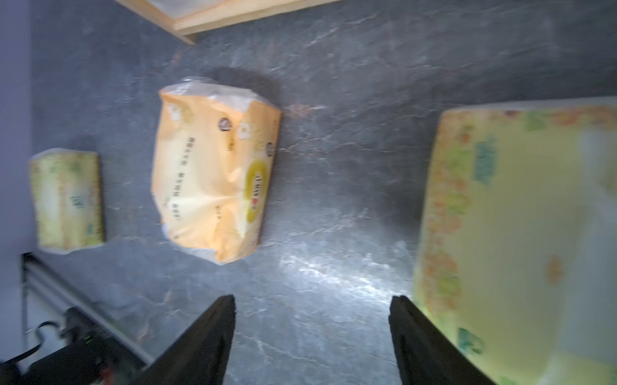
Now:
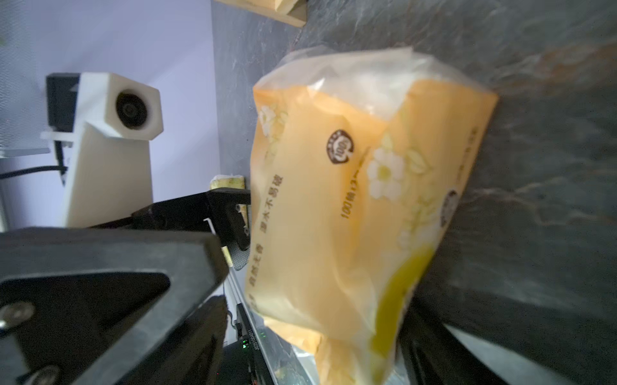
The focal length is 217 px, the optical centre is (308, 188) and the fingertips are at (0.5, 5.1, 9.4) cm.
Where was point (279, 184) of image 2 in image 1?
[193, 141]
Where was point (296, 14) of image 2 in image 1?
[190, 37]
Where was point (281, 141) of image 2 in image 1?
[190, 122]
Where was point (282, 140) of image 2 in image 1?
[191, 121]
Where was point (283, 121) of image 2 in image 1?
[190, 112]
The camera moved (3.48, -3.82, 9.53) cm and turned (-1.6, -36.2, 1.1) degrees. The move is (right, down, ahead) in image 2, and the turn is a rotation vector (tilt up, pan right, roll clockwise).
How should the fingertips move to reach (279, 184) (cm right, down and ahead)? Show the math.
In image 1: (193, 141)
Lens distortion: small
Corrected for the turn = (193, 141) rotated by (1.6, 36.2, -1.1) degrees = (339, 141)
Disparity in x = 339 - 279 = 60 px
Pixels from centre = 339 - 308 = 31 px
Depth = (focal length * move right - pixels from centre * move ahead) / disparity = (217 * 3.48 - 31 * 9.53) / 60 = (755.16 - 295.43) / 60 = 459.73 / 60 = 7.7 cm
Right of the camera = (x - centre x) * depth / focal length = (279 - 308) * 7.7 / 217 = -1.0 cm
Down from the camera = (y - centre y) * depth / focal length = (184 - 188) * 7.7 / 217 = -0.1 cm
From the fingertips = (right, down, depth) - fingertips = (-1.0, -0.1, 7.7) - (0.5, 5.1, 9.4) = (-1.5, -5.2, -1.7) cm
Would closing now pinch that exact spot? no
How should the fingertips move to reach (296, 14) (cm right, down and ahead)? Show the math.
In image 1: (190, 37)
Lens distortion: small
Corrected for the turn = (190, 37) rotated by (1.6, 36.2, -1.1) degrees = (334, 47)
Disparity in x = 334 - 296 = 38 px
Pixels from centre = 334 - 308 = 26 px
Depth = (focal length * move right - pixels from centre * move ahead) / disparity = (217 * 3.48 - 26 * 9.53) / 38 = (755.16 - 247.78) / 38 = 507.38 / 38 = 13.4 cm
Right of the camera ≈ -0.8 cm
Down from the camera ≈ -10.1 cm
From the fingertips = (right, down, depth) - fingertips = (-0.8, -10.1, 13.4) - (0.5, 5.1, 9.4) = (-1.3, -15.2, 4.0) cm
Would closing now pinch that exact spot? no
